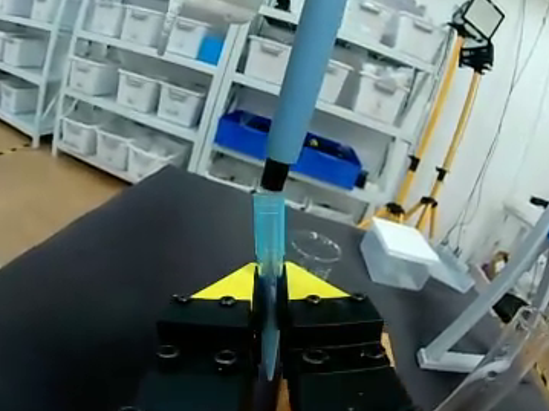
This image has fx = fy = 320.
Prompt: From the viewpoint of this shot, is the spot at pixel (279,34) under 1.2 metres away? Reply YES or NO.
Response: NO

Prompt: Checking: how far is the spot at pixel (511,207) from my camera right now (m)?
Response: 1.95 metres

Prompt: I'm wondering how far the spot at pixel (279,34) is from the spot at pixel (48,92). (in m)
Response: 1.91 metres

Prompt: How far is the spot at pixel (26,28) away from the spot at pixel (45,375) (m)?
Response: 3.39 metres

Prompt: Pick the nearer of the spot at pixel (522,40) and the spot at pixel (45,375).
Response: The spot at pixel (45,375)

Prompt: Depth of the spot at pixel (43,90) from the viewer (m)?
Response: 1.88 metres

